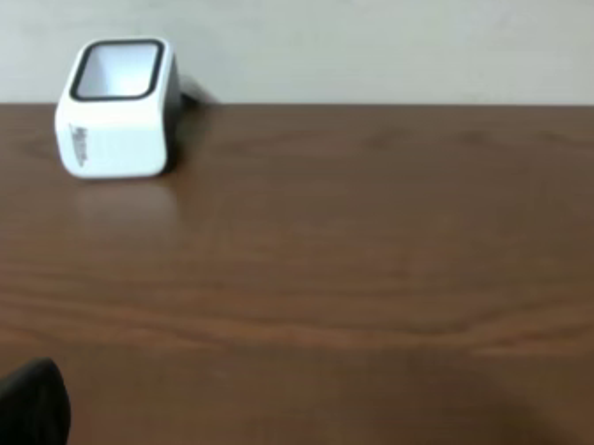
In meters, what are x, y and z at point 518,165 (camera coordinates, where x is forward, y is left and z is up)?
(0.474, -0.190, 0.049)

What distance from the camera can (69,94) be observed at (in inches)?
18.68

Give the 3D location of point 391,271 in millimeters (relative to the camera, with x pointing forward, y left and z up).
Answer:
(373, -62, -32)

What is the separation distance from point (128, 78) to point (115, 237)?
149mm

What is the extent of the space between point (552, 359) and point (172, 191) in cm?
31.0

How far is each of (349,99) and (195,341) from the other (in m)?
0.35

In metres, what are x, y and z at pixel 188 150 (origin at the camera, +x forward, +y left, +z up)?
(0.529, 0.098, 0.066)

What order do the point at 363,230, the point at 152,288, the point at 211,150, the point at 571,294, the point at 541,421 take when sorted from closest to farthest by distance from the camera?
the point at 541,421 < the point at 571,294 < the point at 152,288 < the point at 363,230 < the point at 211,150

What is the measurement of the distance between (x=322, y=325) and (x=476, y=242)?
0.13 meters

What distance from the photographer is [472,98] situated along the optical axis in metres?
0.58

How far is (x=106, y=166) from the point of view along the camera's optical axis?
0.48 metres

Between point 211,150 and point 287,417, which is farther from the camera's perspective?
point 211,150

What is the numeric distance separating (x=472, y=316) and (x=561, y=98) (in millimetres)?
345

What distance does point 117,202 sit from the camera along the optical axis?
463 mm

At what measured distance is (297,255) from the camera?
1.294ft

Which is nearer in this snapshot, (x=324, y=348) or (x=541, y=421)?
(x=541, y=421)

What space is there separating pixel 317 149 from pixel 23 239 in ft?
0.81

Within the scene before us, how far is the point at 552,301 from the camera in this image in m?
0.34

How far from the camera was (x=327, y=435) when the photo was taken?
0.28m

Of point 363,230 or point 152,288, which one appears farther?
point 363,230

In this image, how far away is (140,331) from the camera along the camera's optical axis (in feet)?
1.13

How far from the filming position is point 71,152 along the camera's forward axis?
47.8 cm

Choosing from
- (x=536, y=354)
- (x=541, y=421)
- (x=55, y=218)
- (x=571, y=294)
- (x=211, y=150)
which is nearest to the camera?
(x=541, y=421)
